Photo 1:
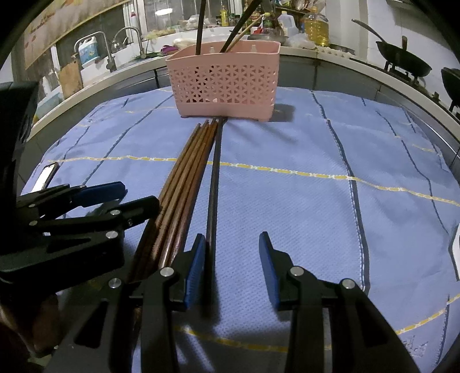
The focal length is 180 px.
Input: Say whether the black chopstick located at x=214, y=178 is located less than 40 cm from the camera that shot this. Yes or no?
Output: Yes
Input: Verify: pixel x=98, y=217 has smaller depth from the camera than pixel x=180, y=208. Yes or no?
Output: Yes
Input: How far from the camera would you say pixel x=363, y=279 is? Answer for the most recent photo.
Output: 9.6 cm
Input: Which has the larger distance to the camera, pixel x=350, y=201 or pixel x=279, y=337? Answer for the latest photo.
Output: Pixel x=350, y=201
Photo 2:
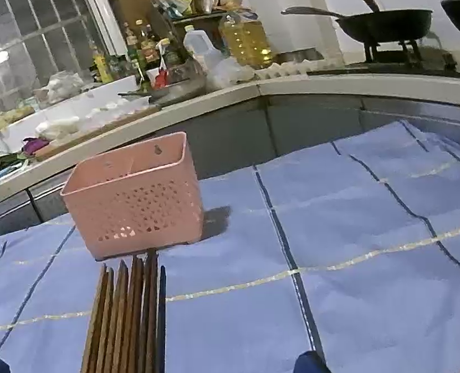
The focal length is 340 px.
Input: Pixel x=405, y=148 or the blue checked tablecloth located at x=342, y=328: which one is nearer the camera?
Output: The blue checked tablecloth located at x=342, y=328
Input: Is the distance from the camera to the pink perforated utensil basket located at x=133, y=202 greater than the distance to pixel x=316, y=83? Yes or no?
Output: No
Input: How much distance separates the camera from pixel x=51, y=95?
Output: 121.2 cm
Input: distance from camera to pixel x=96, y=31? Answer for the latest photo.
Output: 142.5 cm
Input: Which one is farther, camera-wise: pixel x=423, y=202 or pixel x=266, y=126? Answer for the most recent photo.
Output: Pixel x=266, y=126
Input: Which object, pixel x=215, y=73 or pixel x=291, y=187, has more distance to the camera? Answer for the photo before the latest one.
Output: Pixel x=215, y=73
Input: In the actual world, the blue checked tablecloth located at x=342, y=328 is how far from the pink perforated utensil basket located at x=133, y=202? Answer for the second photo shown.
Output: 26.8 cm
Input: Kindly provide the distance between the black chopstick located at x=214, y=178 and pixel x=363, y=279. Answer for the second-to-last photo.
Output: 16.2 cm
